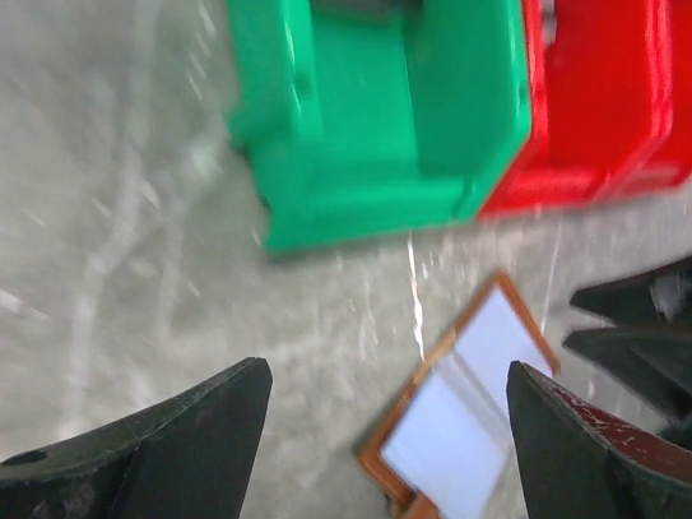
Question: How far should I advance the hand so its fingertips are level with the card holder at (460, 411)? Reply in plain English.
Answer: In the gripper's forward direction, the gap from the tips to the card holder at (460, 411) measures 0.073 meters.

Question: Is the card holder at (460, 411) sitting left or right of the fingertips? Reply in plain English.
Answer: To line up with the card holder at (460, 411), the gripper must shift right.

